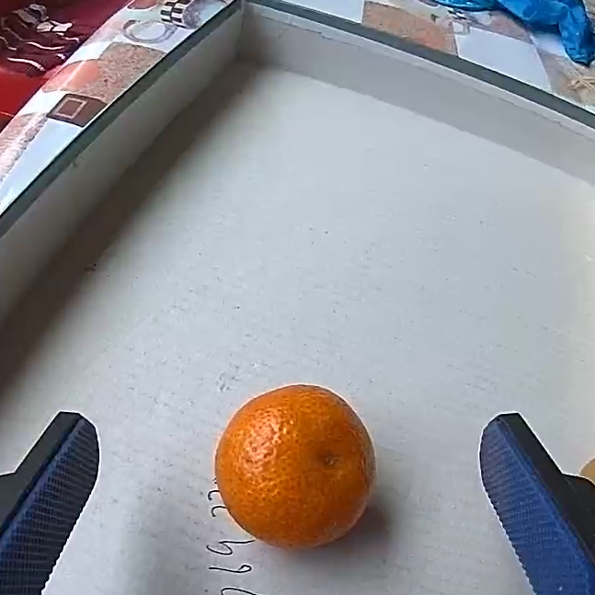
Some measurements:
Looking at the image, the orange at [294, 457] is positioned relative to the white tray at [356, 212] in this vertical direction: down.
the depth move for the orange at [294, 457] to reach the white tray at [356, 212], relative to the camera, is farther
